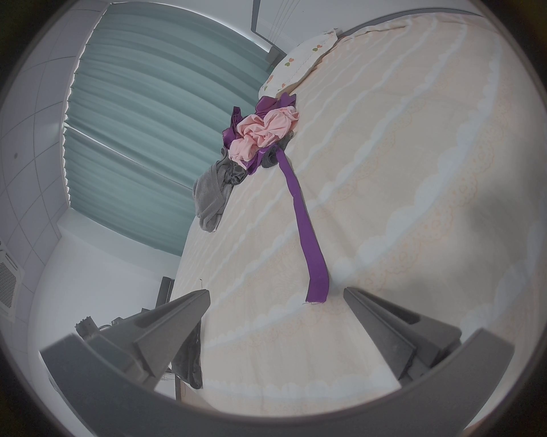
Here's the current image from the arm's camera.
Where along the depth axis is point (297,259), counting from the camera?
Approximately 14.4 centimetres.
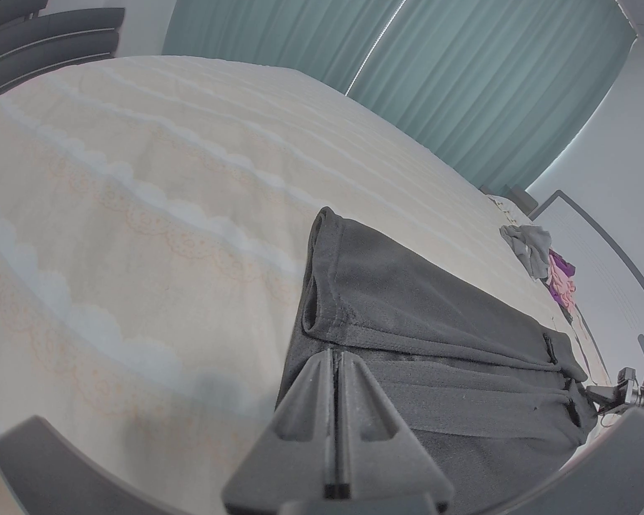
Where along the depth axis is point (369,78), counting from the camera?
Approximately 114.3 centimetres.
